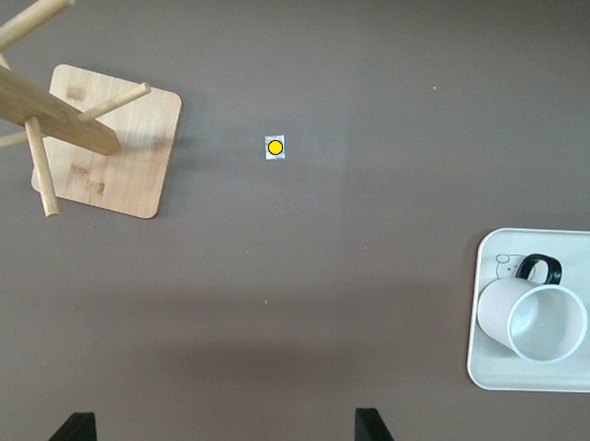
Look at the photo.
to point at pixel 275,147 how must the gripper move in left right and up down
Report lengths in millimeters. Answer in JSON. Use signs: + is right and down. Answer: {"right_mm": 34, "down_mm": -163}
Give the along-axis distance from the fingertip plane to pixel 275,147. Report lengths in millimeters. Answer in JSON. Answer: {"estimate_mm": 409}
